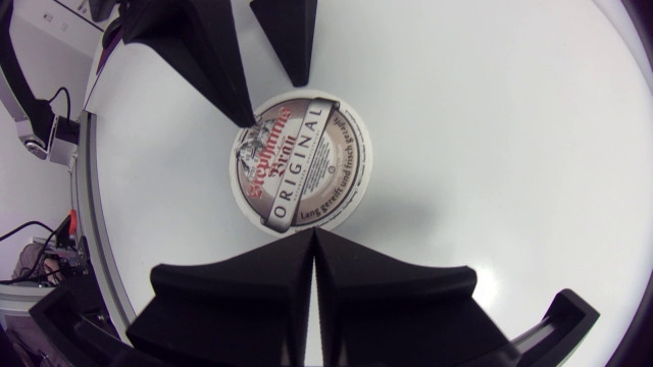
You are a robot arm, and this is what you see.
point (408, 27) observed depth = 152 millimetres
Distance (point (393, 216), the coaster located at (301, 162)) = 69 millimetres
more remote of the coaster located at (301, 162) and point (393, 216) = The coaster located at (301, 162)
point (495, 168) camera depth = 119 millimetres
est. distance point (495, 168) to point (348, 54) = 134 millimetres
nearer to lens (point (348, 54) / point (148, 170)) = Point (348, 54)
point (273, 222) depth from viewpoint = 154 millimetres
